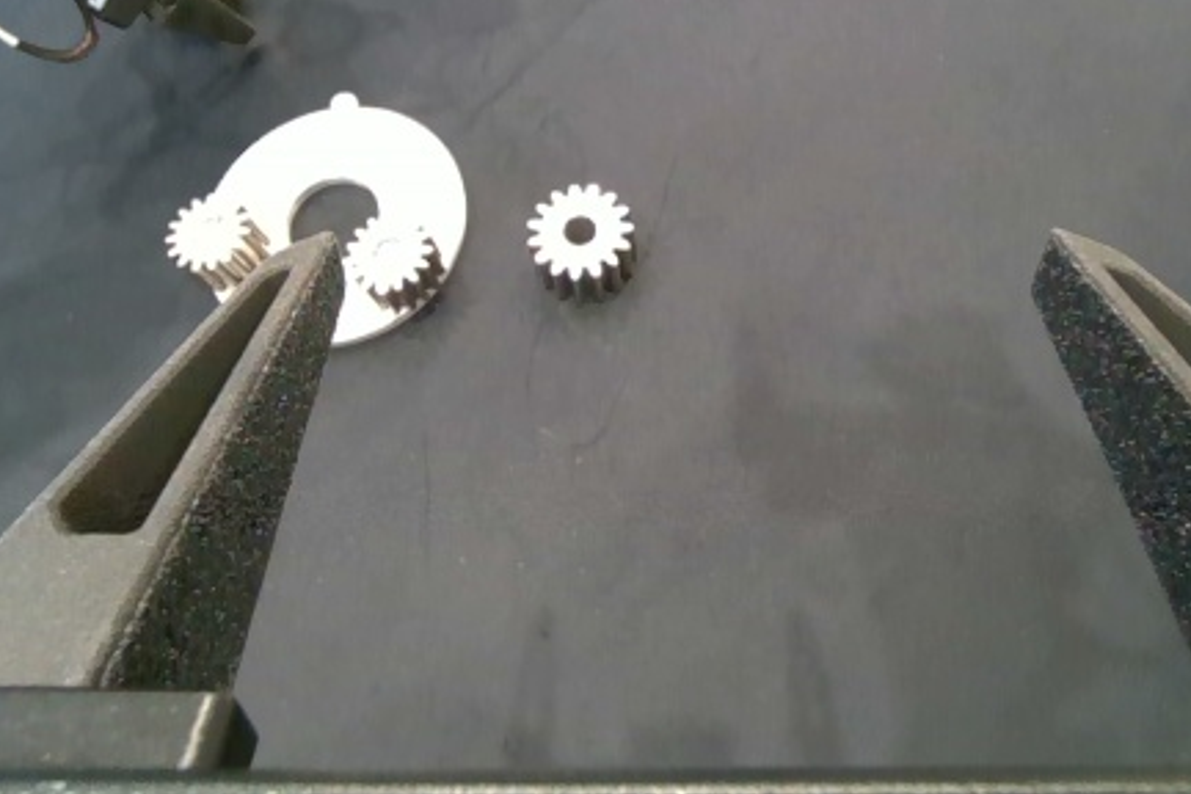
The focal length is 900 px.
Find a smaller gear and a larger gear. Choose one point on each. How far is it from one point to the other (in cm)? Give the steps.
Smaller gear: at (390, 255), depth ≈ 44.1 cm
Larger gear: at (585, 257), depth ≈ 42.3 cm
Gap across the image ≈ 9.7 cm
Depth gap = 44.1 - 42.3 = 1.8 cm
Total distance = √(gap across the image² + depth gap²) = √(9.7² + 1.8²) = 9.9 cm
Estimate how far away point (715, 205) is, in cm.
46.5
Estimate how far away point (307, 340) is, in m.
0.112
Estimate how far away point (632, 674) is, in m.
0.378
